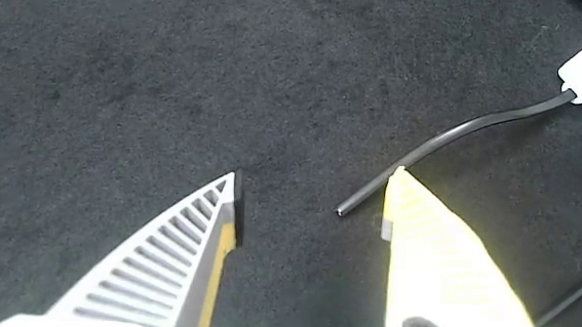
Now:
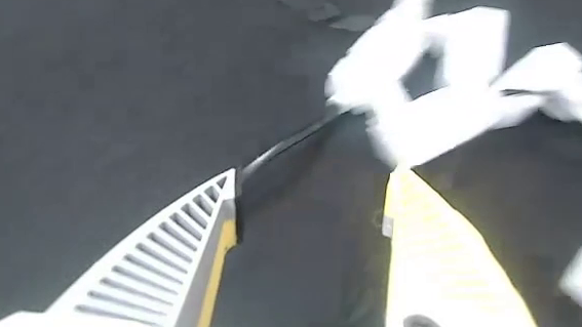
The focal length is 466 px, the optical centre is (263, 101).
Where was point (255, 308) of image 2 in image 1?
hidden
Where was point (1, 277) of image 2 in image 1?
[177, 138]
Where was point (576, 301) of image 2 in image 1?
out of view
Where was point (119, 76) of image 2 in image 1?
out of view
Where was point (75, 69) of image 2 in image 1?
out of view
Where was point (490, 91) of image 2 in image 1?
out of view
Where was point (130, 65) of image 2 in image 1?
out of view
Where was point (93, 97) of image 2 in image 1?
out of view
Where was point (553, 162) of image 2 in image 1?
out of view
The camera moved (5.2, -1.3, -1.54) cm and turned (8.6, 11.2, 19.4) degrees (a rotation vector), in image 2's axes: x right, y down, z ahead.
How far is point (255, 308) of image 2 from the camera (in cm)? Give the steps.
Match in image 1: hidden, so can't triangulate
Estimated depth ≈ 20.4 cm
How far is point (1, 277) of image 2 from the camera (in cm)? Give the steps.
Match in image 1: (177, 138)
Lens distortion: small
Corrected for the turn = (177, 138) rotated by (-8.6, -11.2, -19.4) degrees = (107, 258)
Parallax in x = 107 − 1 = 106 px
Pixels from centre = 107 − 263 = -156 px
Depth = (focal length × move right − pixels from centre × move ahead) / parallax = (466 × 5.2 − (-156) × (-1.54)) / 106 = (2423.2 − 240.24) / 106 = 2182.96 / 106 = 20.6 cm
